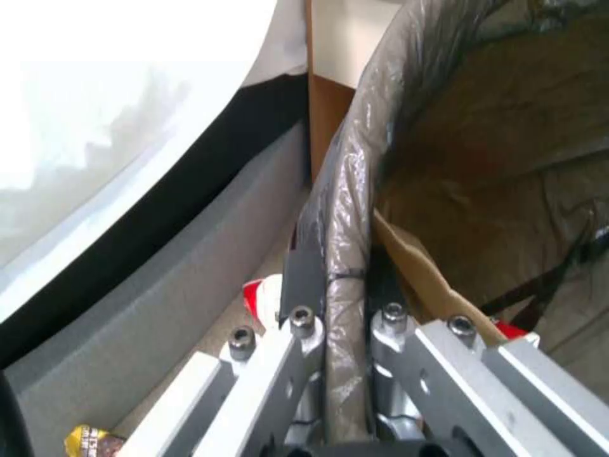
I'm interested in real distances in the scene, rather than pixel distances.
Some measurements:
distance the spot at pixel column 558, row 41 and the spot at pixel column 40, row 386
667 mm.
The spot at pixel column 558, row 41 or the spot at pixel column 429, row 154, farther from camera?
The spot at pixel column 429, row 154.
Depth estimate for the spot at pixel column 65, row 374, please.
486 mm.
